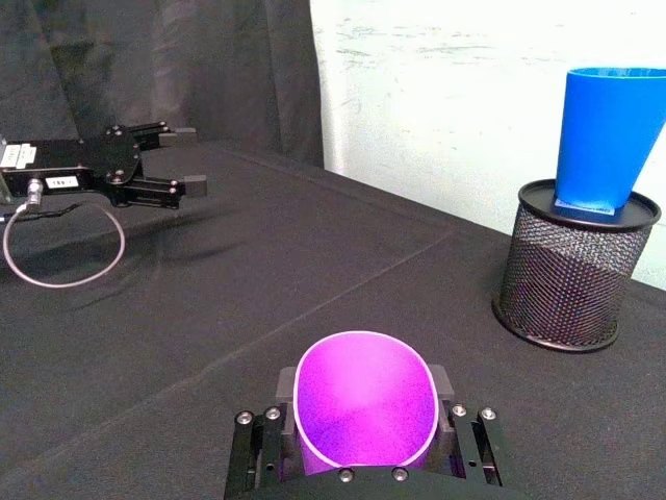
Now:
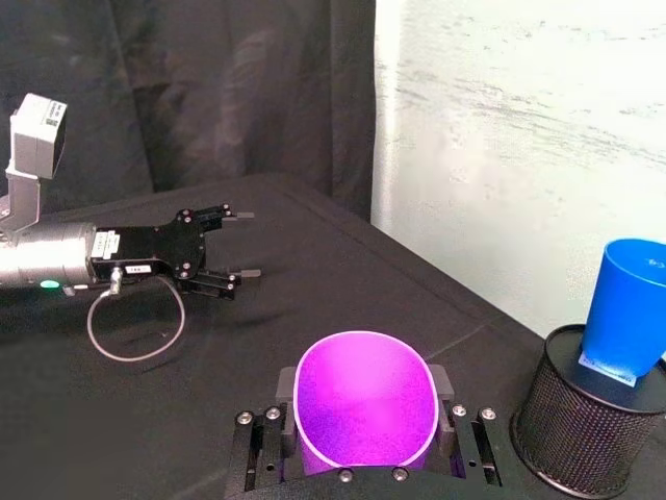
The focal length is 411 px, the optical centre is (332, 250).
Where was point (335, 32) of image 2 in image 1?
out of view
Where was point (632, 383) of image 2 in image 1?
[611, 213]
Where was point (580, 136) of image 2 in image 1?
[521, 59]
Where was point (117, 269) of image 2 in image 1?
[35, 181]
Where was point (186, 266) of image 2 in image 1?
[119, 172]
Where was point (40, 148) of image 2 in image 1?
out of view
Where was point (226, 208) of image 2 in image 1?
[163, 125]
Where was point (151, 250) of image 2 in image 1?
[76, 160]
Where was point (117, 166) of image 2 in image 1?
[41, 135]
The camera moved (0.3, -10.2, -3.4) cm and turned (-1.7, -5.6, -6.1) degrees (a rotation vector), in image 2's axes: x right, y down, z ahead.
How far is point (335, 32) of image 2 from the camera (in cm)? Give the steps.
Same point in image 1: out of view, so can't triangulate
Depth by eye: about 80.1 cm
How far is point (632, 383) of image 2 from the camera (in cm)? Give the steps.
Same point in image 1: (611, 213)
Lens distortion: small
With the camera's turn undone = (611, 213) rotated by (1.7, 5.6, 6.1) degrees = (678, 232)
Shift in y = 232 - 383 = -151 px
Pixels from centre = 232 - 250 = -18 px
Depth = (focal length * move down - pixels from centre * move ahead) / shift = (411 * (-10.2) - (-18) * (-3.4)) / (-151) = (-4192.2 - 61.2) / (-151) = -4253.4 / (-151) = 28.2 cm
